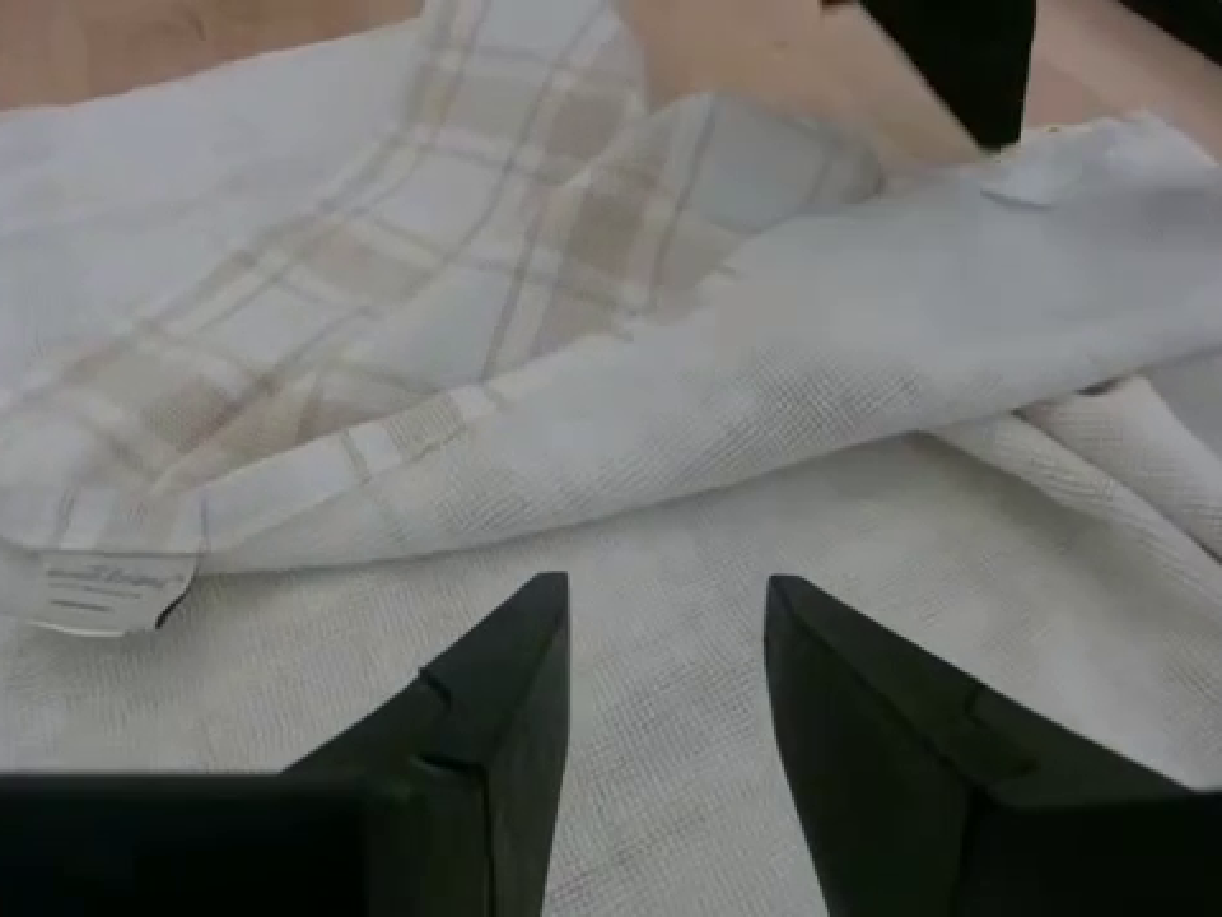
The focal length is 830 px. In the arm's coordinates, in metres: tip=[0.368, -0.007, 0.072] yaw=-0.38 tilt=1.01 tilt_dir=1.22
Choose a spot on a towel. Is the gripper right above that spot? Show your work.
Towel: at (640, 352)
Going straight down, the gripper lands at: (664, 783)
Error right in the picture ≈ -0.002 m
Error up in the picture ≈ 0.100 m
Picture right, in the arm's axes = (cos(yaw), sin(yaw)) = (cos(-0.38), sin(-0.38)) = (0.929, -0.371)
Picture up, in the arm's axes = (-sin(yaw), cos(yaw)) = (0.371, 0.929)
Move = error right × picture right + error up × picture up = -0.002 × (0.929, -0.371) + 0.100 × (0.371, 0.929) = (0.035, 0.094) m
Target = tip + move = (0.368, -0.007) + (0.035, 0.094) = (0.403, 0.087) m
Distance to move = √(0.035² + 0.094²) = 0.100 m
Lined up (within 0.02 m)? 0.100 ≥ 0.02, so no
